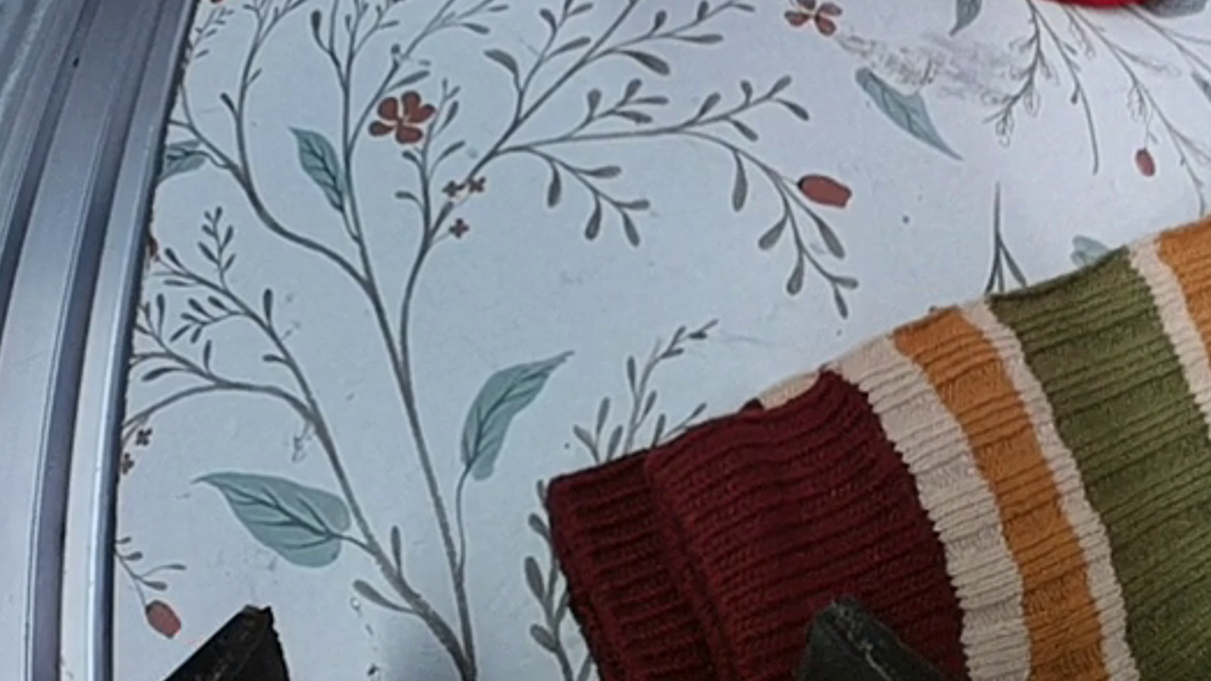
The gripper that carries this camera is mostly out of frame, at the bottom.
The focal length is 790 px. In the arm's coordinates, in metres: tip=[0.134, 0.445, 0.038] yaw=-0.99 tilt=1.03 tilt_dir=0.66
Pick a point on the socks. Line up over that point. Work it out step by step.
Socks: pixel (996, 485)
Where the gripper would land: (568, 660)
Offset right in the image ≈ 0.071 m
Offset up in the image ≈ 0.018 m
Image right, in the arm's axes = (cos(yaw), sin(yaw)) = (cos(-0.99), sin(-0.99)) = (0.549, -0.836)
Image up, in the arm's axes = (-sin(yaw), cos(yaw)) = (0.836, 0.549)
Move = offset right × image right + offset up × image up = 0.071 × (0.549, -0.836) + 0.018 × (0.836, 0.549) = (0.054, -0.049) m
New position = tip + move = (0.134, 0.445) + (0.054, -0.049) = (0.188, 0.396) m
Distance to move = √(0.054² + (-0.049)²) = 0.073 m
Lined up before the move (within 0.02 m)? 0.073 ≥ 0.02, so no
